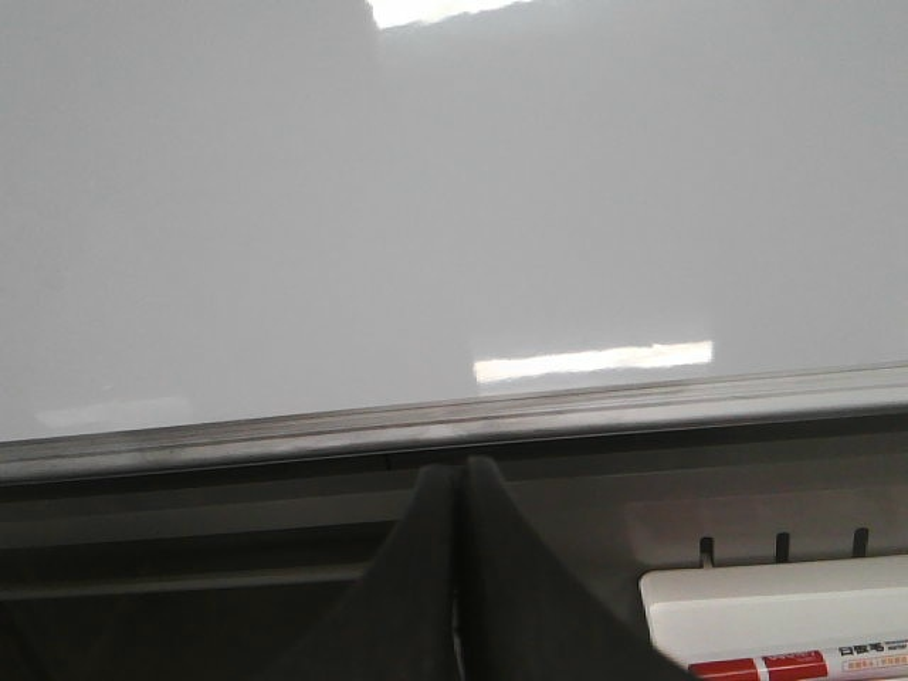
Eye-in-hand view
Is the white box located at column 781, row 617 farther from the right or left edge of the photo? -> Left.
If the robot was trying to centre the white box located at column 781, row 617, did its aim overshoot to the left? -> Yes.
